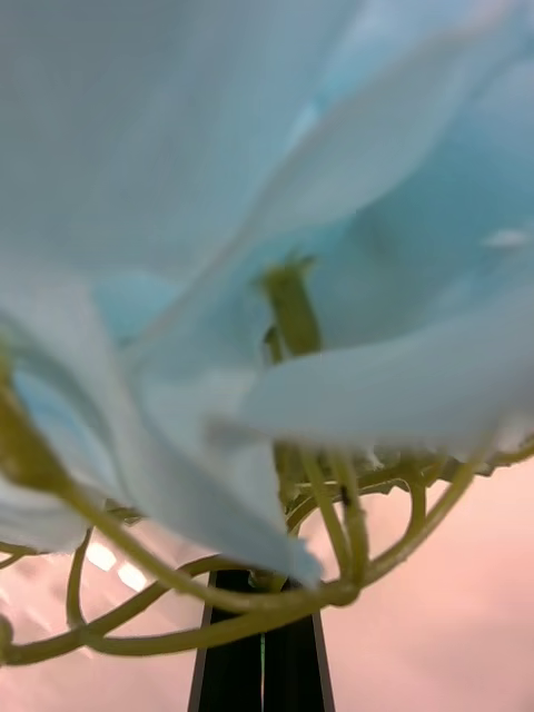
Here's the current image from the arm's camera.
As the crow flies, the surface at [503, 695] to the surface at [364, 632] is 9.1 centimeters.
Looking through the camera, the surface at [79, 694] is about 27.2 centimeters away.
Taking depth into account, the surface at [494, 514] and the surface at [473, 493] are 1.8 centimeters apart.
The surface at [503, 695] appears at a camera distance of 26.3 centimeters.
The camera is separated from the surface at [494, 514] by 26.8 centimeters.
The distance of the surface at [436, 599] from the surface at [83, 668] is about 22.6 centimeters.
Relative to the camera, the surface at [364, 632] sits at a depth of 26.8 centimeters.
